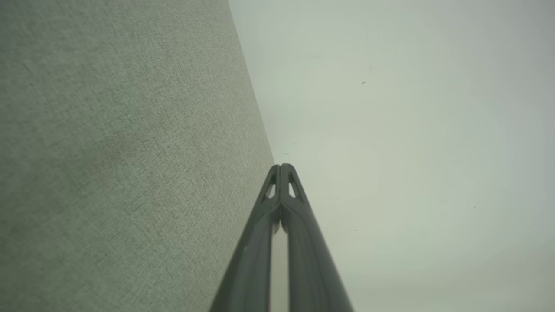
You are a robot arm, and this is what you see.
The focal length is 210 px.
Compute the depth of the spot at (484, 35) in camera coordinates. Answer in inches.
I'd estimate 14.6 inches.
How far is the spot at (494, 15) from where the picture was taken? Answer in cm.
34.8 centimetres.
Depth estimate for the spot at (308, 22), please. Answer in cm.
Depth: 41.5 centimetres.
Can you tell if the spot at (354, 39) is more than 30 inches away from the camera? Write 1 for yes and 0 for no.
0
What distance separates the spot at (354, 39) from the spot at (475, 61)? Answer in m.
My estimate is 0.245 metres.
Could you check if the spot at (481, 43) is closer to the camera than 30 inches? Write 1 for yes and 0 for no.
1
